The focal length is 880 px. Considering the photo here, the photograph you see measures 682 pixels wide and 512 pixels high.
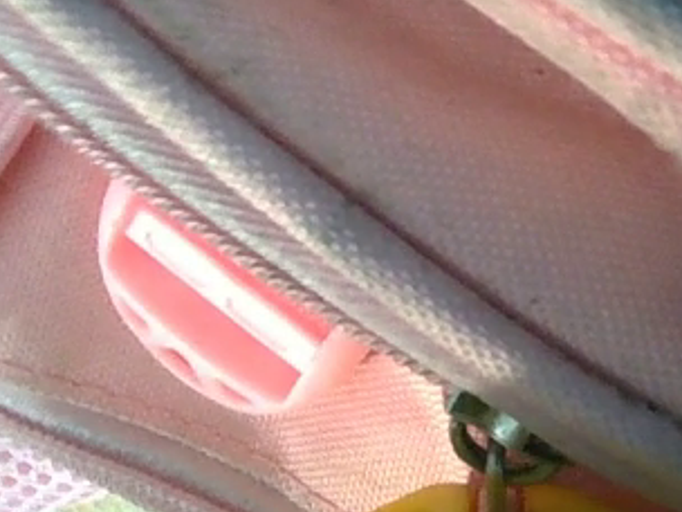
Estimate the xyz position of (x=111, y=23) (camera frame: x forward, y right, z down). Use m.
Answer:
(0.075, -0.019, -0.019)

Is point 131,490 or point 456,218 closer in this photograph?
point 456,218

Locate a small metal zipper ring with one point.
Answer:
(481, 450)

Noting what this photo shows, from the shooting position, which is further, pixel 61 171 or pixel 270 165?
pixel 61 171

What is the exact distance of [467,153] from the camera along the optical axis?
71 millimetres

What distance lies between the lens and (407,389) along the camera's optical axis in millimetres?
106

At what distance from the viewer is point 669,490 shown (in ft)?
0.225

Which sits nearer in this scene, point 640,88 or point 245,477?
point 640,88

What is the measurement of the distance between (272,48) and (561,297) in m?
0.031

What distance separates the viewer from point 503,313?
7.0 cm

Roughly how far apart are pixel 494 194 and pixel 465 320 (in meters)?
0.010

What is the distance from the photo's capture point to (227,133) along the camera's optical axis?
0.239 ft

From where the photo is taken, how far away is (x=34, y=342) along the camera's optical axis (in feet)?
0.403

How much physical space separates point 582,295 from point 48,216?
0.076m

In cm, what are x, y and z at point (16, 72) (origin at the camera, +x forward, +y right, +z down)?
(8.0, -2.7, -1.6)

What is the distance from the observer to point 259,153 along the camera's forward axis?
72 millimetres

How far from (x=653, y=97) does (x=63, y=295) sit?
84 mm

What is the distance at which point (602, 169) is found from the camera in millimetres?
70
